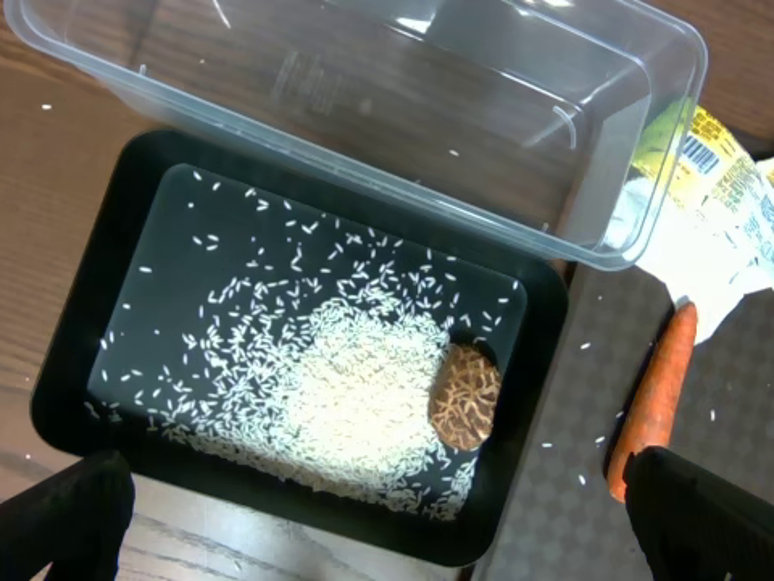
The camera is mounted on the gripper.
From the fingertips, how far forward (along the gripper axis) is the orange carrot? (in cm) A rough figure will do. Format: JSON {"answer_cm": 20}
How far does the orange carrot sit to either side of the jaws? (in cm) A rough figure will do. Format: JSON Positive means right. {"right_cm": 17}
